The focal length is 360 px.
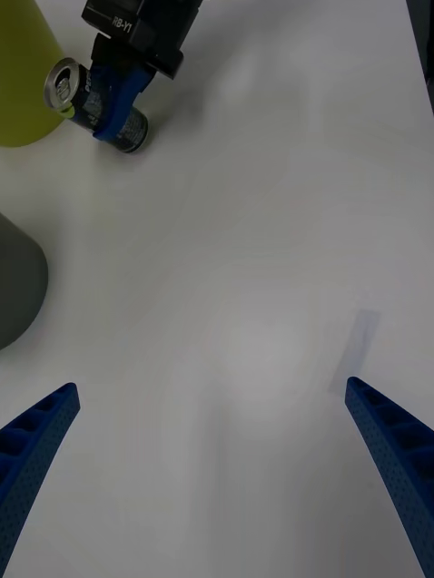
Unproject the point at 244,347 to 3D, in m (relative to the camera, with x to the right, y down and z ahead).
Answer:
(0.026, 0.056, 0.339)

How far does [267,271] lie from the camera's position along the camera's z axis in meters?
0.36

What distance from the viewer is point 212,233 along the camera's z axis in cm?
38.3

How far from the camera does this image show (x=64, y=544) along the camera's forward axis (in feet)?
1.02

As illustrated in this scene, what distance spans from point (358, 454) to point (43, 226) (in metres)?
0.42

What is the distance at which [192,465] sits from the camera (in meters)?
0.31

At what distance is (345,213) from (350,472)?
23.7 cm

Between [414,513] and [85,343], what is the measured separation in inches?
13.40

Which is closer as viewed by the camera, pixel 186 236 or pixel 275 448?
pixel 275 448

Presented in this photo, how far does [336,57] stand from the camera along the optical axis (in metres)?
0.41

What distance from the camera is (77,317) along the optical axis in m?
0.39

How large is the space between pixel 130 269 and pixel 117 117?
0.15 meters

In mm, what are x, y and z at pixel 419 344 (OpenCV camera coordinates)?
(176, 48, 307)

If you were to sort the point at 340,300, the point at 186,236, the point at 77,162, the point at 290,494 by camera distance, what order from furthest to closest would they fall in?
the point at 77,162 > the point at 186,236 > the point at 340,300 > the point at 290,494

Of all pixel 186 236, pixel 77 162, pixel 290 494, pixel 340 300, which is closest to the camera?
pixel 290 494

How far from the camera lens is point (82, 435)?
1.128ft

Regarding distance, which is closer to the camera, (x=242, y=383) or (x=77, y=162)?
(x=242, y=383)

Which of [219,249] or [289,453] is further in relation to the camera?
[219,249]

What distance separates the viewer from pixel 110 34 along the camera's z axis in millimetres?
306

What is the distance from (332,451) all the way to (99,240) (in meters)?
0.32

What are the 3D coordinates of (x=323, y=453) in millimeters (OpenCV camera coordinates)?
(88, 136, 294)

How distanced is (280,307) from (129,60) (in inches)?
10.52

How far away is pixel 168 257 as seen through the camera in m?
0.39
